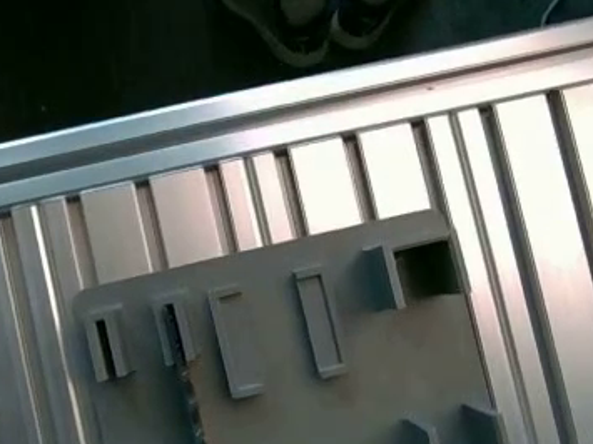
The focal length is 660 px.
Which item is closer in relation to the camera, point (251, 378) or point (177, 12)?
point (251, 378)

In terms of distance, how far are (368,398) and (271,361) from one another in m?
0.06

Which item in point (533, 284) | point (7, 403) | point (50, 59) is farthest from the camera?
point (50, 59)

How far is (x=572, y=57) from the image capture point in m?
0.41

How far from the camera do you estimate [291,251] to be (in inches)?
14.35

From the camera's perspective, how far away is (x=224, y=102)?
377 mm

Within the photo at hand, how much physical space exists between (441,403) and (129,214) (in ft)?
0.66

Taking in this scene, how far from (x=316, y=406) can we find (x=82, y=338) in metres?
0.13

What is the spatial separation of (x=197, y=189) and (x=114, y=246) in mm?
56

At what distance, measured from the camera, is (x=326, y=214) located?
37.5cm

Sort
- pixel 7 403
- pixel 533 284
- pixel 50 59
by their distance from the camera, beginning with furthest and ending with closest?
1. pixel 50 59
2. pixel 533 284
3. pixel 7 403

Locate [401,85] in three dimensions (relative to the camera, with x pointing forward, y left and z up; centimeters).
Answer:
(39.1, -5.9, 7.7)

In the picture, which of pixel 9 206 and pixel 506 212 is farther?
pixel 506 212

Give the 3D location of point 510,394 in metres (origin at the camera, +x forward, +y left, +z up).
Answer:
(0.372, -0.117, -0.095)

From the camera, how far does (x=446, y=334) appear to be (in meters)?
0.37

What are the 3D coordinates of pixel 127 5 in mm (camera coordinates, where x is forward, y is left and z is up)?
(1198, 307, 393)

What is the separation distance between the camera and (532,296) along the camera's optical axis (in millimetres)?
383

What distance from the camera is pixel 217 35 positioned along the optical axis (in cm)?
120.6

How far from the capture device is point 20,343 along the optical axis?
1.145 feet

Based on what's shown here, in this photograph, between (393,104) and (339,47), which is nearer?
(393,104)

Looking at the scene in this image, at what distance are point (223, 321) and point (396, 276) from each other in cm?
9.3

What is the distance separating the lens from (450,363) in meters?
0.37

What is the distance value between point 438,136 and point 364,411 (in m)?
0.16
